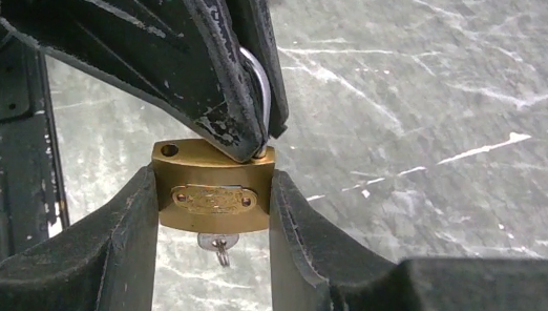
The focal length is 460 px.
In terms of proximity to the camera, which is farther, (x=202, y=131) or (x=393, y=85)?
(x=393, y=85)

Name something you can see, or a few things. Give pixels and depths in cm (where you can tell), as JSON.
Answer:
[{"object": "silvery steel shackle", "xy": [264, 88], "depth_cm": 12.6}, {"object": "rectangular brass padlock", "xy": [214, 198], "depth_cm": 13.8}, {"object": "tiny dark-headed key", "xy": [215, 245]}]

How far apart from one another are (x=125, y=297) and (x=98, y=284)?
1.9 cm

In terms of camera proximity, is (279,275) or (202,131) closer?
(279,275)

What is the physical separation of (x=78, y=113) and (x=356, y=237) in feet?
0.90

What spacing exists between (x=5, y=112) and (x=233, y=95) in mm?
358

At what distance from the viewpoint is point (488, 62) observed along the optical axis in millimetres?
479

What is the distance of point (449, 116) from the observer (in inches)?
17.83

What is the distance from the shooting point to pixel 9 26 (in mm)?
116

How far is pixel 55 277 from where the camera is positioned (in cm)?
6.1

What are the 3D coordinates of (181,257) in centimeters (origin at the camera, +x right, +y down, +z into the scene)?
(-7.8, 8.5, 37.9)

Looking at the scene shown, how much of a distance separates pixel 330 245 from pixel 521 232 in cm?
39.8

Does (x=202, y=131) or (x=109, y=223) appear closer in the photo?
(x=109, y=223)

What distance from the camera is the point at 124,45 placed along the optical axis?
0.412 feet

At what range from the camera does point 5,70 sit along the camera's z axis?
0.40 m

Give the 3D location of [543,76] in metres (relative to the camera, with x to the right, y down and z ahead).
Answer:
(0.273, -0.081, 0.482)

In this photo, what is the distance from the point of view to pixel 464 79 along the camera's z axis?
46.9 cm

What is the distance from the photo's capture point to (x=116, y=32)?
0.405 ft
